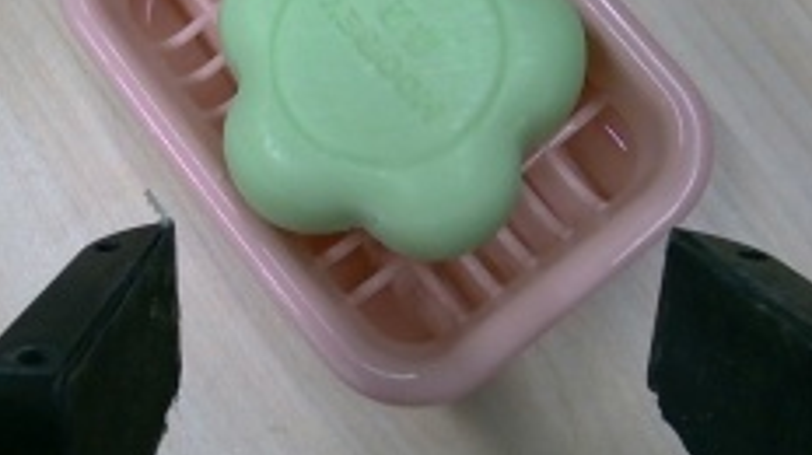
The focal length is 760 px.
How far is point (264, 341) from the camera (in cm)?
17.4
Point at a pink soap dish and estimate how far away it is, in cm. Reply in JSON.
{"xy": [418, 327], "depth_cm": 14.9}
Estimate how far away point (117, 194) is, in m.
0.182
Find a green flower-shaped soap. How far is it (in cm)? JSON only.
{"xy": [400, 47], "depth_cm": 12.5}
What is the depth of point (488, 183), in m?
0.122
